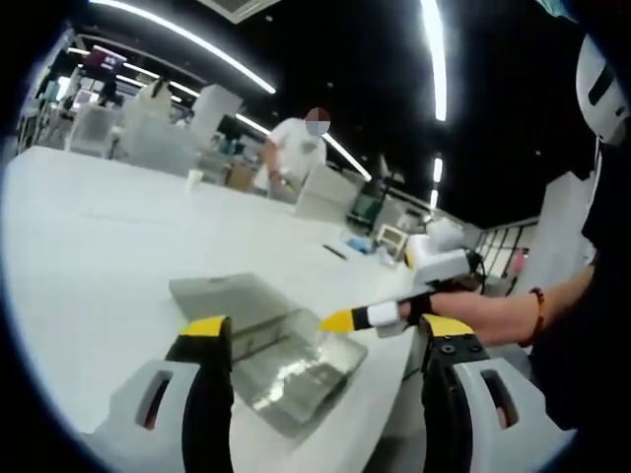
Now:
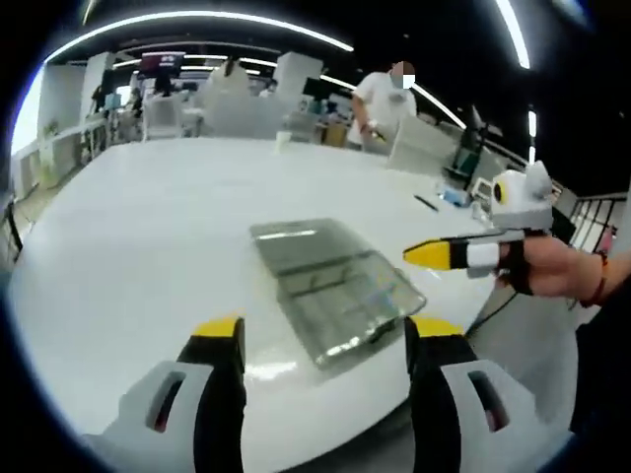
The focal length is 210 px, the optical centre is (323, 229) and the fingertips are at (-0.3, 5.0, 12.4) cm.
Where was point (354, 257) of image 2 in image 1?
[284, 317]
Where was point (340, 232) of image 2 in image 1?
[264, 289]
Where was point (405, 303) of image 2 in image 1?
[346, 357]
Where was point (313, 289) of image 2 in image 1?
[249, 353]
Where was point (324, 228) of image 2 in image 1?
[248, 285]
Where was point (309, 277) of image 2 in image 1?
[245, 341]
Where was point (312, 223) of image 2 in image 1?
[234, 279]
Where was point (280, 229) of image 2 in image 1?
[202, 285]
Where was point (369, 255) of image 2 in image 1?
[298, 313]
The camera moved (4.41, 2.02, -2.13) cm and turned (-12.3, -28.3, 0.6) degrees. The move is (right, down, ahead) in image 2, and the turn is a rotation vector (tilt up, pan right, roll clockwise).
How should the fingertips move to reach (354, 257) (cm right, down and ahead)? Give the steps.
Match in image 1: (284, 317)
Lens distortion: too large to triangulate
Estimated depth ≈ 30.4 cm
Right of the camera = (x - centre x) · depth / focal length = (354 - 323) · 30.4 / 210 = 4.5 cm
Down from the camera = (y - centre y) · depth / focal length = (257 - 229) · 30.4 / 210 = 4.1 cm
From the fingertips = (right, down, depth) - fingertips = (4.5, 4.1, 30.4) - (-0.3, 5.0, 12.4) = (4.8, -0.9, 18.0) cm
Between the fingers? no
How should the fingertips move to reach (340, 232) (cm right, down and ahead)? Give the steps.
Match in image 1: (264, 289)
Lens distortion: too large to triangulate
Estimated depth ≈ 38.0 cm
Right of the camera = (x - centre x) · depth / focal length = (340 - 323) · 38.0 / 210 = 3.1 cm
Down from the camera = (y - centre y) · depth / focal length = (232 - 229) · 38.0 / 210 = 0.5 cm
From the fingertips = (right, down, depth) - fingertips = (3.1, 0.5, 38.0) - (-0.3, 5.0, 12.4) = (3.4, -4.5, 25.6) cm
Between the fingers? no
